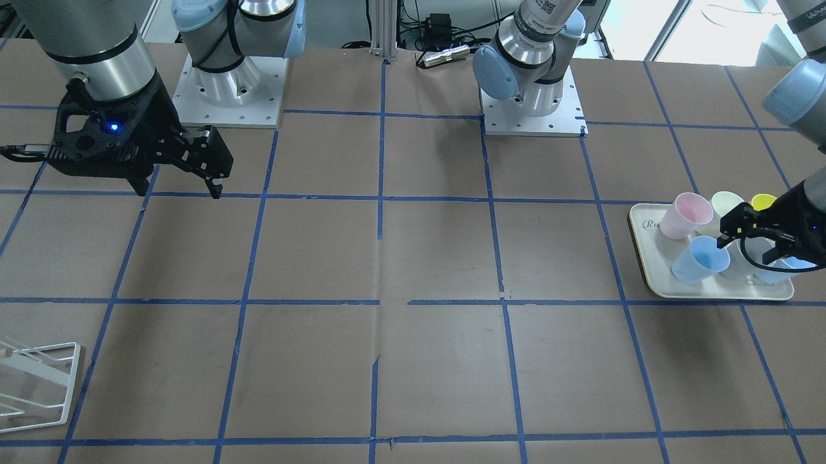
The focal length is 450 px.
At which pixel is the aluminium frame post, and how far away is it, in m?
(384, 13), 1.090 m
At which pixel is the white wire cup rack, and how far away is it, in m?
(36, 383), 0.746 m
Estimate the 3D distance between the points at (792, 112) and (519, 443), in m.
0.614
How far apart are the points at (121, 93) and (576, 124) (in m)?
0.958
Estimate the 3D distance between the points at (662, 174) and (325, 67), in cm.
86.3
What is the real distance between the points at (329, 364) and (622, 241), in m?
0.643
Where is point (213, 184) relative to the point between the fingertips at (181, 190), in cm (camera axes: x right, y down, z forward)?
5.1, -0.5, -2.1
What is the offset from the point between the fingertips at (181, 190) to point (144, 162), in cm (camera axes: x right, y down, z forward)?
5.2, -0.9, -16.3
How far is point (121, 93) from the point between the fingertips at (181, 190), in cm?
18.0
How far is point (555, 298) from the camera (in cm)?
87.2
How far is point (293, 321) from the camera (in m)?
0.828
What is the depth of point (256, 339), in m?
0.804
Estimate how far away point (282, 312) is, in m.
0.834
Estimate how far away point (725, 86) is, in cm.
120.0
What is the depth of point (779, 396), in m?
0.801
